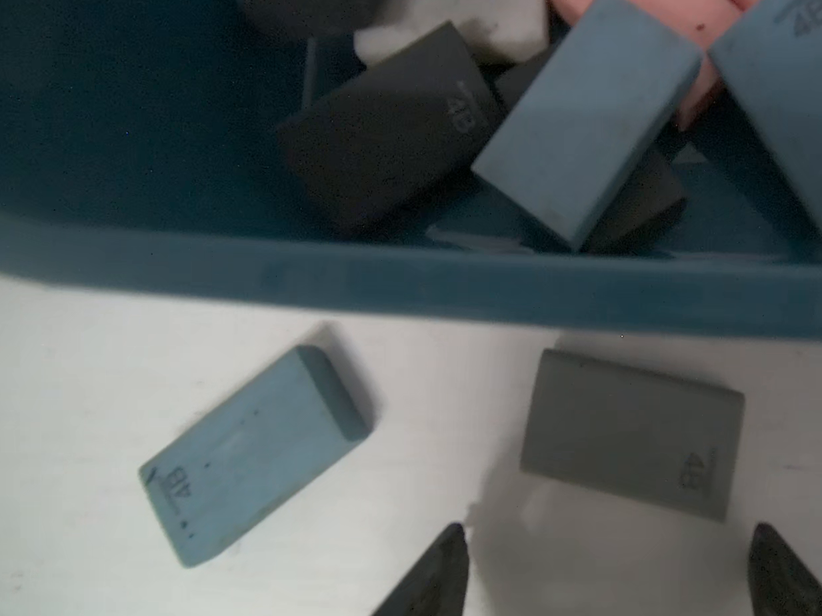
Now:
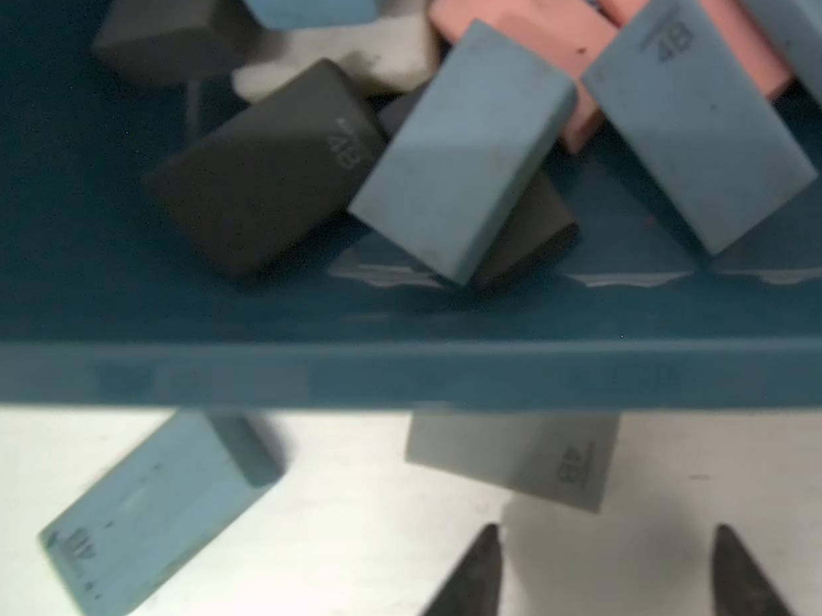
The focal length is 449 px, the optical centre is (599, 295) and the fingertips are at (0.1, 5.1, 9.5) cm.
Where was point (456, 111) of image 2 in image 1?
[581, 77]
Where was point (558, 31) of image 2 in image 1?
[677, 7]
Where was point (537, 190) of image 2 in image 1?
[650, 162]
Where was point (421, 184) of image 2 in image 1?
[543, 146]
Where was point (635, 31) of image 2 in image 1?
[772, 3]
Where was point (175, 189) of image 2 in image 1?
[299, 138]
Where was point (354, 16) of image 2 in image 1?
out of view
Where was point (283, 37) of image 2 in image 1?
[405, 2]
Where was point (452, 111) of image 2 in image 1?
[577, 76]
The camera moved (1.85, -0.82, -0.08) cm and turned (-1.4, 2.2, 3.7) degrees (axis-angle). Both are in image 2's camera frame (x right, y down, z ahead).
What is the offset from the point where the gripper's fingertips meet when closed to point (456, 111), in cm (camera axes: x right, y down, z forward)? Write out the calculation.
Same point in image 1: (581, 77)
Lens distortion: small
Corrected for the turn = (581, 77) rotated by (1.4, -2.2, -3.7) degrees = (549, 65)
Disparity in x = 549 − 456 = 93 px
Pixels from centre = 549 − 599 = -50 px
Depth = (focal length × move right − pixels from centre × move ahead) / disparity = (449 × 1.85 − (-50) × (-0.08)) / 93 = (830.65 − 4) / 93 = 826.65 / 93 = 8.9 cm
Right of the camera ≈ -2.9 cm
Down from the camera ≈ -3.4 cm
Offset = (right, down, depth) − fingertips = (-2.9, -3.4, 8.9) − (0.1, 5.1, 9.5) = (-3.0, -8.5, -0.6) cm
Between the fingers? no
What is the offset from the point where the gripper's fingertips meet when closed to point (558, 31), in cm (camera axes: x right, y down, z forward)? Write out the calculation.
Same point in image 1: (677, 7)
Lens distortion: small
Corrected for the turn = (677, 7) rotated by (1.4, -2.2, -3.7) degrees = (641, -11)
Disparity in x = 641 − 558 = 83 px
Pixels from centre = 641 − 599 = 42 px
Depth = (focal length × move right − pixels from centre × move ahead) / disparity = (449 × 1.85 − 42 × (-0.08)) / 83 = (830.65 − (-3.36)) / 83 = 834.01 / 83 = 10.0 cm
Right of the camera ≈ -0.9 cm
Down from the camera ≈ -5.5 cm
Offset = (right, down, depth) − fingertips = (-0.9, -5.5, 10.0) − (0.1, 5.1, 9.5) = (-1.0, -10.6, 0.5) cm
Between the fingers? no
